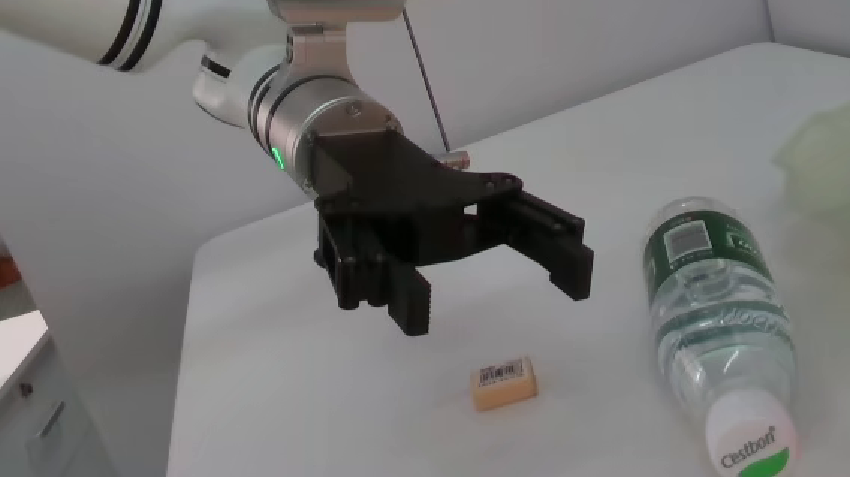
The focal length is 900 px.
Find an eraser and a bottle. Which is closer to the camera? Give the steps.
Eraser: pixel (505, 382), depth ≈ 45.2 cm
Bottle: pixel (717, 311), depth ≈ 38.3 cm
Compare the depths: 38.3 < 45.2
Closer to the camera: bottle
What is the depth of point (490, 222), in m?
0.373
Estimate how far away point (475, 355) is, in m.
0.510
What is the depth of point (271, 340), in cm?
60.0
